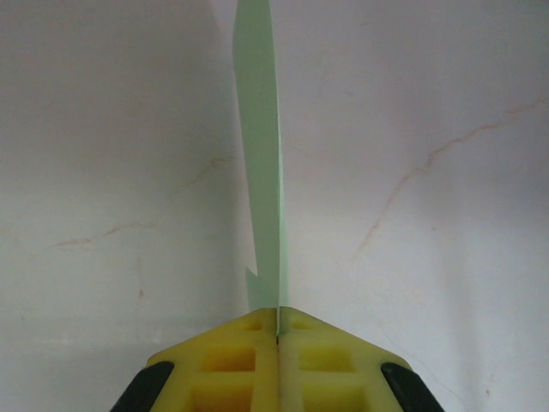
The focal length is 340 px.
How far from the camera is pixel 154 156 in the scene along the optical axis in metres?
0.164

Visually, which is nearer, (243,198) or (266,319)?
(266,319)

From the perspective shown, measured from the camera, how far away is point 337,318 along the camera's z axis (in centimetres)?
20.9

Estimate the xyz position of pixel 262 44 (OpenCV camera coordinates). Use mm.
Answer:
(-5, -83, 172)

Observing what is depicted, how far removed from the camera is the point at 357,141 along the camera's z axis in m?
0.199

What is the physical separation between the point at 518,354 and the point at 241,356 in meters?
0.300

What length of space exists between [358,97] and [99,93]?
13.7cm

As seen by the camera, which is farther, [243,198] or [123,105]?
[243,198]

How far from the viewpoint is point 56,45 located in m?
0.145

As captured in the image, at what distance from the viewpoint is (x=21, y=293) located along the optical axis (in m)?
0.152

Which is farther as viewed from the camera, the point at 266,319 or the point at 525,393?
the point at 525,393

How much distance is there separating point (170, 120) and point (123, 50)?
3.7 centimetres

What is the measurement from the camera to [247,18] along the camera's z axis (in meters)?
0.171

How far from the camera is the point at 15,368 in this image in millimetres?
154

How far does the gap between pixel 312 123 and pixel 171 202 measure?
0.088 metres

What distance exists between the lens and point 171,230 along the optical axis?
17.1cm

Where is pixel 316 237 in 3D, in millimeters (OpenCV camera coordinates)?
(25, 18, 198)

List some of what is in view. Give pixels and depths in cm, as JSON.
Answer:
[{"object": "folded light-green paper", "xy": [262, 172], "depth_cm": 18.0}]
